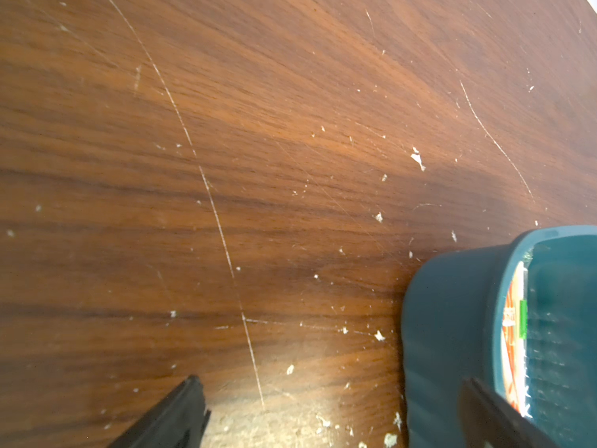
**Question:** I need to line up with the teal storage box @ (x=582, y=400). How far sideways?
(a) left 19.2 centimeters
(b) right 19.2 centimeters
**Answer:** (b) right 19.2 centimeters

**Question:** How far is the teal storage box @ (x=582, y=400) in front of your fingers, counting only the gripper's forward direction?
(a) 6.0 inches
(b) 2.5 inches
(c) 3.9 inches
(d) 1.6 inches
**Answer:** (b) 2.5 inches

